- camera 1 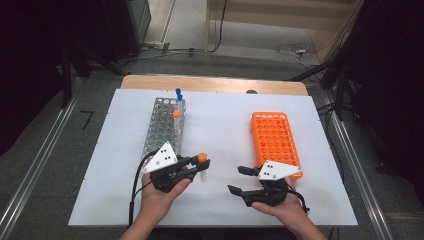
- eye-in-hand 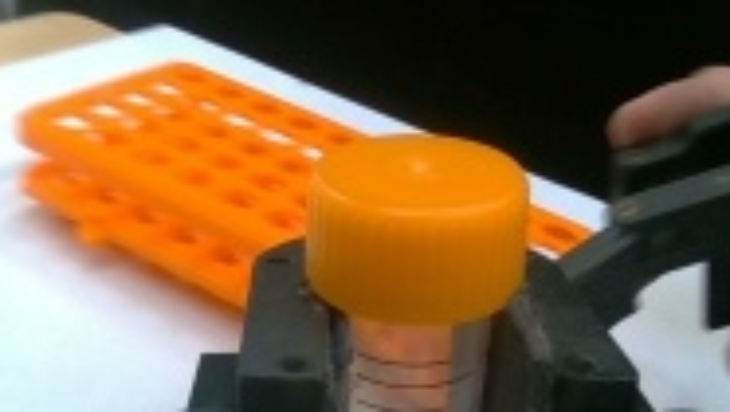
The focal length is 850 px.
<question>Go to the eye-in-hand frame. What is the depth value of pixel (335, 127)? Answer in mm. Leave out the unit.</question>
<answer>429</answer>
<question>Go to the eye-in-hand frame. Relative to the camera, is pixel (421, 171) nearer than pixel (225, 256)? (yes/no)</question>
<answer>Yes.</answer>
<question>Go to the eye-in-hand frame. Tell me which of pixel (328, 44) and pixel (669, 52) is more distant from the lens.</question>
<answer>pixel (328, 44)</answer>
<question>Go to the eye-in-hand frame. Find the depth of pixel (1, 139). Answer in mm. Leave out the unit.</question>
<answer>444</answer>
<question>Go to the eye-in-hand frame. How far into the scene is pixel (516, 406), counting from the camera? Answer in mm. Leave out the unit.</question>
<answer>87</answer>
